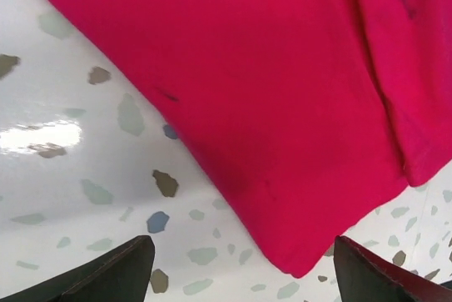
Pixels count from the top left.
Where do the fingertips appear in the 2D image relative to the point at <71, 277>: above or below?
Above.
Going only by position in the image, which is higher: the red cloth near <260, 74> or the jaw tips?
The red cloth near <260, 74>.
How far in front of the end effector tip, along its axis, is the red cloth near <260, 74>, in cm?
About 7.9 cm.
